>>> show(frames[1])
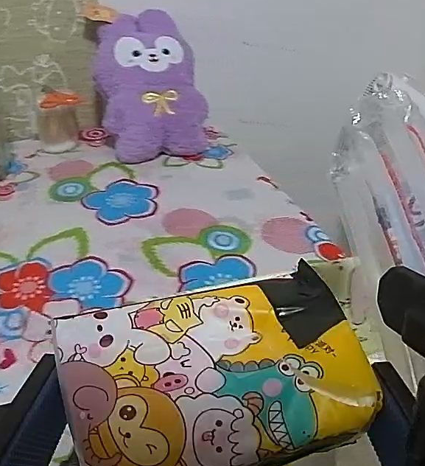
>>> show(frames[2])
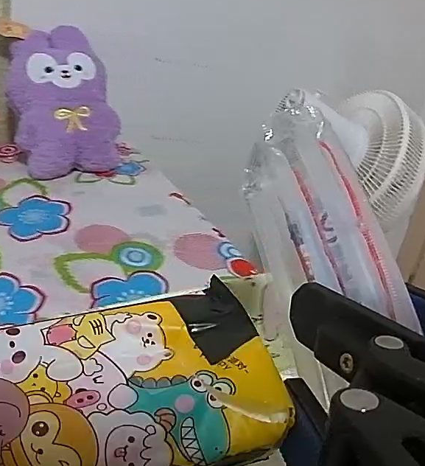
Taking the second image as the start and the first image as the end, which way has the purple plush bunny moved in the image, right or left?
right
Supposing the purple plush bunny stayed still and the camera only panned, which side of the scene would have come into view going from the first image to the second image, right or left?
right
